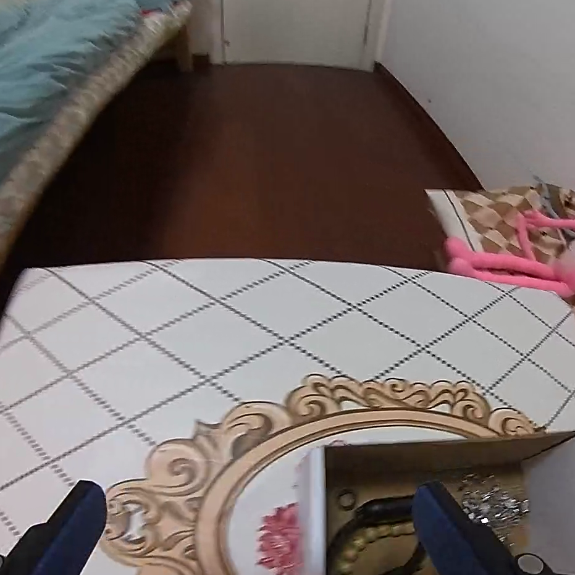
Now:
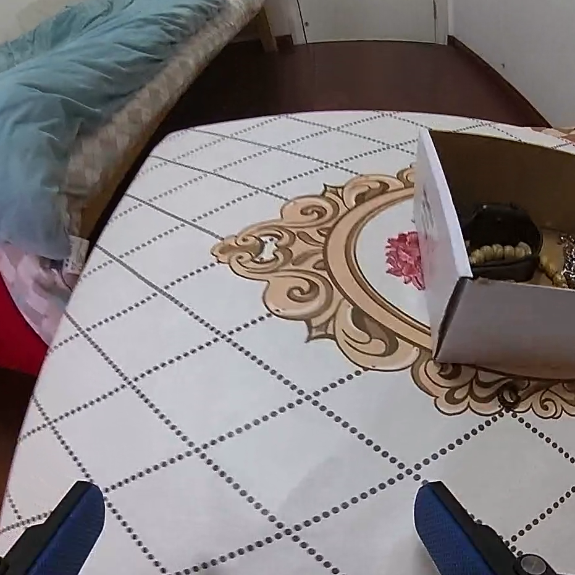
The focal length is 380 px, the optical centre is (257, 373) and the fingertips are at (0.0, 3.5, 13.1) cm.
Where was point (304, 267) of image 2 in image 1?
[173, 554]
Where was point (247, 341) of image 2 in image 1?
out of view
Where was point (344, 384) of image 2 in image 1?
out of view
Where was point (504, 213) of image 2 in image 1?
[390, 509]
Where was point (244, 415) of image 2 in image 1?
out of view
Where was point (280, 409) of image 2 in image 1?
out of view
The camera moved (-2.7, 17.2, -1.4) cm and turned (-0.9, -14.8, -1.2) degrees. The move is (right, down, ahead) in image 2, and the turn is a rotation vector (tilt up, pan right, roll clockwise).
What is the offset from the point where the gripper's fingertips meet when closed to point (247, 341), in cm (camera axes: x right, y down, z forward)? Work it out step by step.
Same point in image 1: out of view, so can't triangulate
Depth by eye ≈ 21.4 cm
Right of the camera = (x - centre x) * depth / focal length = (247 - 257) * 21.4 / 380 = -0.6 cm
Down from the camera = (y - centre y) * depth / focal length = (341 - 373) * 21.4 / 380 = -1.8 cm
From the fingertips = (right, down, depth) - fingertips = (-0.6, -1.8, 21.4) - (0.0, 3.5, 13.1) = (-0.6, -5.3, 8.3) cm
Between the fingers? no
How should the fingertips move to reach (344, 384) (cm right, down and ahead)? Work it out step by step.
Same point in image 1: out of view, so can't triangulate
Depth by eye ≈ 19.0 cm
Right of the camera = (x - centre x) * depth / focal length = (344 - 257) * 19.0 / 380 = 4.3 cm
Down from the camera = (y - centre y) * depth / focal length = (384 - 373) * 19.0 / 380 = 0.6 cm
From the fingertips = (right, down, depth) - fingertips = (4.3, 0.6, 19.0) - (0.0, 3.5, 13.1) = (4.3, -2.9, 5.9) cm
Between the fingers? no
